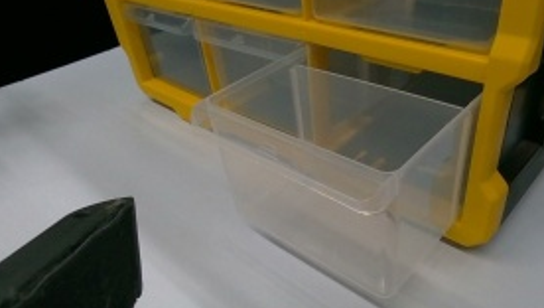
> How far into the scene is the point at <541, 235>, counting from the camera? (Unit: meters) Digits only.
0.249
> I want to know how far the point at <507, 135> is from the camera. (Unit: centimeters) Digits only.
21.8
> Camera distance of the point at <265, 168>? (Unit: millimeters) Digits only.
214
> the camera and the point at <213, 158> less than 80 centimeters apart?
Yes
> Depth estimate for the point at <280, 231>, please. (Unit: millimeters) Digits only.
241
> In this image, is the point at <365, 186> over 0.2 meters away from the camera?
No
